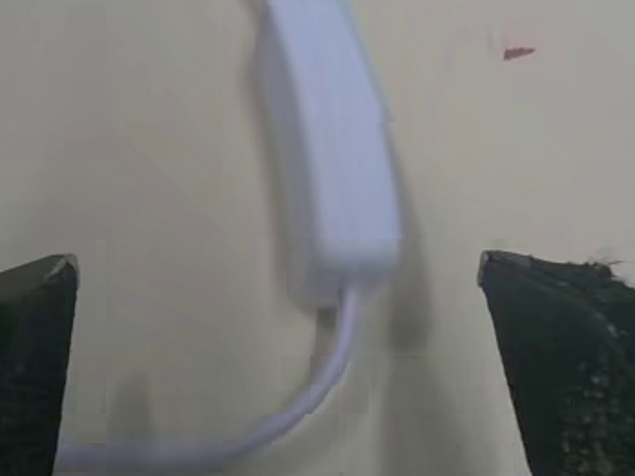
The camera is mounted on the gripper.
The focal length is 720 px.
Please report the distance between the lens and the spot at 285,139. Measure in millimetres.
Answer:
134 millimetres.
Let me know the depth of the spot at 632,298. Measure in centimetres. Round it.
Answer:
8 centimetres.
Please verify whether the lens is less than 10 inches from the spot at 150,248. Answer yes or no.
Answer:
Yes.
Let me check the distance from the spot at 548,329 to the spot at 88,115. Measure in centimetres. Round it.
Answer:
11 centimetres.
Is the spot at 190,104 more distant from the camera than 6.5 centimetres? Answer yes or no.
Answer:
Yes.
